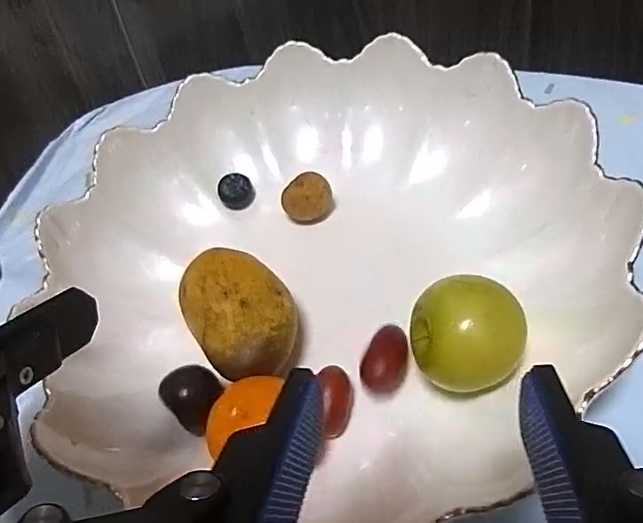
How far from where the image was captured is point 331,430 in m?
0.220

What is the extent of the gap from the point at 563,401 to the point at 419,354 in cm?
11.8

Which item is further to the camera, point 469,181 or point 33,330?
point 469,181

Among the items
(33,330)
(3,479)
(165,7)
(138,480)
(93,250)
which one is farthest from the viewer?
(165,7)

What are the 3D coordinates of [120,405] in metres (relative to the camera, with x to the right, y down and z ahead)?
(-0.093, 0.065, 0.232)

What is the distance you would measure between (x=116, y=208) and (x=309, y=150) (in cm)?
11.8

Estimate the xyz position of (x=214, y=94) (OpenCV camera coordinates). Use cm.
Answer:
(-6.6, -9.8, 31.3)

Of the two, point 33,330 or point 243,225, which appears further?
point 243,225

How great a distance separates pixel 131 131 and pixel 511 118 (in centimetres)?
21.0

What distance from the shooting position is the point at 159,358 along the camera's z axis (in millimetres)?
263

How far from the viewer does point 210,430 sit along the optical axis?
0.204 m

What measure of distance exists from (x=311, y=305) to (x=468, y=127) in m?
0.127

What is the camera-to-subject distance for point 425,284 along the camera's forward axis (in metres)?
0.265

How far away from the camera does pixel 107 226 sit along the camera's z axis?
282 millimetres

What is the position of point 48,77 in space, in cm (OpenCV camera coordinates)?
(-26.9, -16.8, 45.7)

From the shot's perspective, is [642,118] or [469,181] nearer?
[469,181]

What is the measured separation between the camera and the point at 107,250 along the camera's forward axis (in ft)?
0.917

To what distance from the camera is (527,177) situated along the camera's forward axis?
0.849 ft

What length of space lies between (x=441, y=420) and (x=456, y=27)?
48.4 centimetres

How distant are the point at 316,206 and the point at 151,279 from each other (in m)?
0.100

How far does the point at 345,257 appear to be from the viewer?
0.286m

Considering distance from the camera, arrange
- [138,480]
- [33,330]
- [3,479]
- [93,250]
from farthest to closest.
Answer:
1. [93,250]
2. [138,480]
3. [33,330]
4. [3,479]

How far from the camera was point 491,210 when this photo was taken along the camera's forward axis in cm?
27.5
